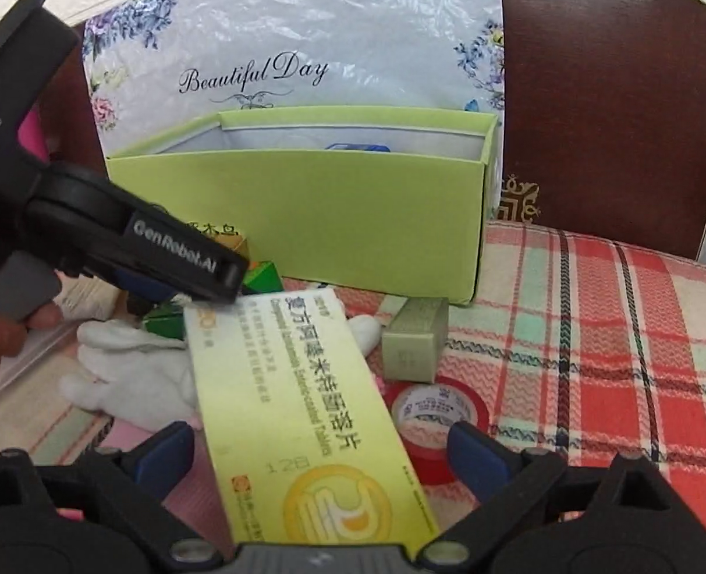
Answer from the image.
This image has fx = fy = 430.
Q1. the depth at the red tape roll located at (436, 410)?
A1. 17.1 cm

Q2. Check if the surface at (583, 453) is closer to camera than the surface at (571, 316).
A2. yes

Q3. Say how much deeper the surface at (362, 229) sits than the surface at (428, 313).
A3. 4.4 cm

